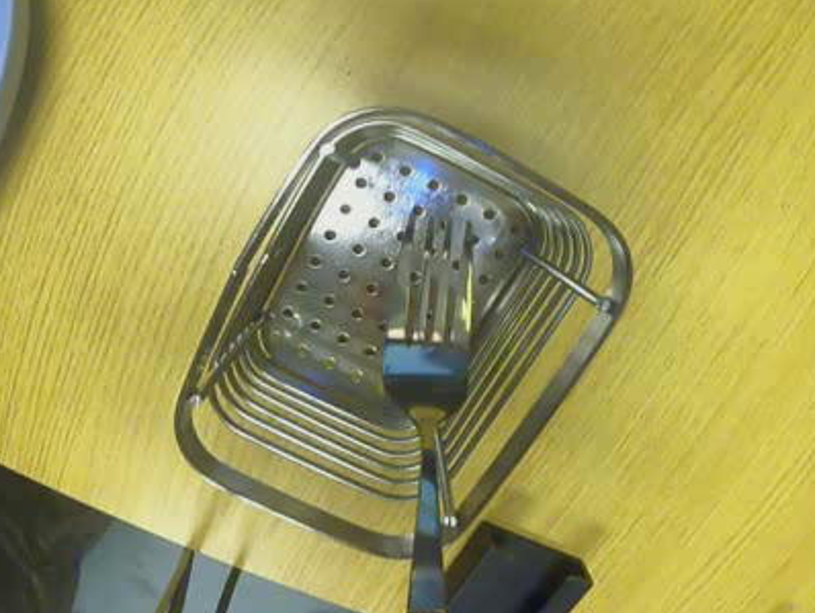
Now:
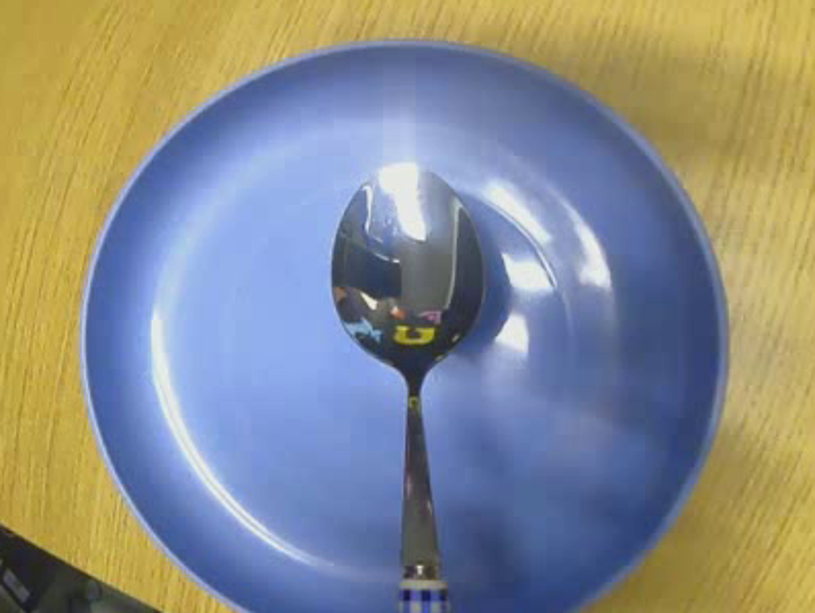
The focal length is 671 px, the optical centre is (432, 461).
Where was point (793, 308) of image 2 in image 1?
[126, 43]
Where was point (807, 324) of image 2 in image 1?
[137, 55]
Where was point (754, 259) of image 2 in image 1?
[103, 10]
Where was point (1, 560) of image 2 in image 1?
out of view
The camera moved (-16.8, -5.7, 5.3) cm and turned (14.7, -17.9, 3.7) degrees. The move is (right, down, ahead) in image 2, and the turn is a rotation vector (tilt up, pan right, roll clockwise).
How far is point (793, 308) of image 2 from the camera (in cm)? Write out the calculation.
Match in image 1: (126, 43)
Lens distortion: too large to triangulate
Estimated depth: about 18.7 cm
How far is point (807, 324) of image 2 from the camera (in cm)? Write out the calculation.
Match in image 1: (137, 55)
Lens distortion: too large to triangulate
Estimated depth: about 18.8 cm
